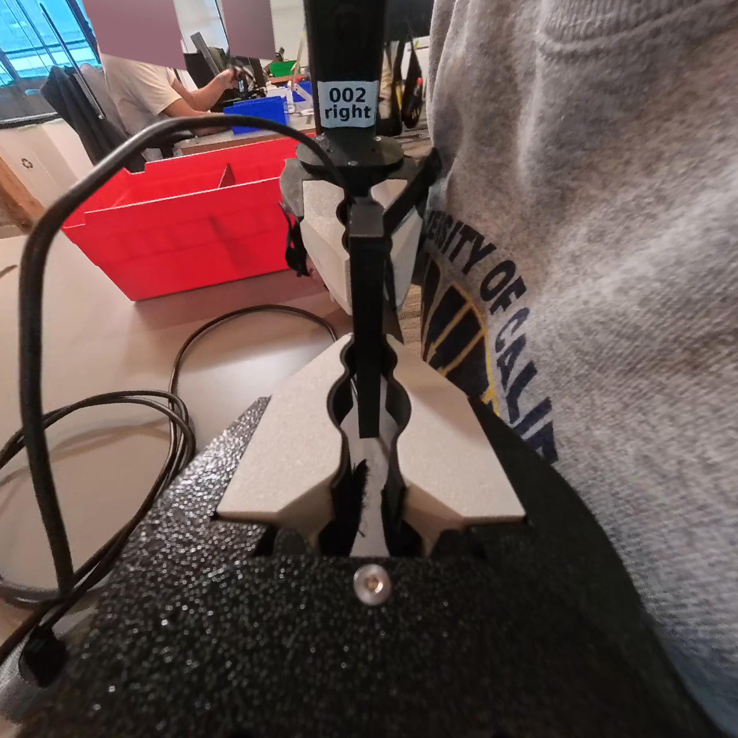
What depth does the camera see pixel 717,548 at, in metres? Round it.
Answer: 0.05 m
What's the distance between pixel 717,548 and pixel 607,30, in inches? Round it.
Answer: 4 in
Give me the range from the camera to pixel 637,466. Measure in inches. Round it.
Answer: 3 in
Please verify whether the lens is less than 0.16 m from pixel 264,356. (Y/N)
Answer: N
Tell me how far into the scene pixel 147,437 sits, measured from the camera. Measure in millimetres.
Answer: 232 mm
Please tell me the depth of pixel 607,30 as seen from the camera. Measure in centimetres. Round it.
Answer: 7 cm
